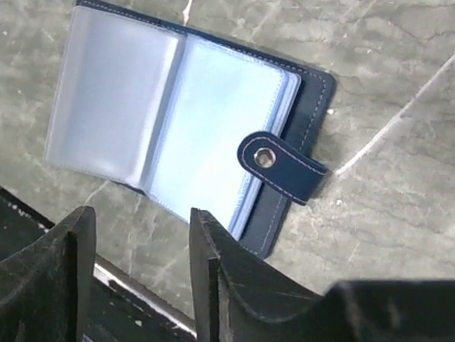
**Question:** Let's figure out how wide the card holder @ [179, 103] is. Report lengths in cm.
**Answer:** 10 cm.

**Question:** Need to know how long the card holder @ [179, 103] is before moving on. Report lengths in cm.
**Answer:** 15 cm.

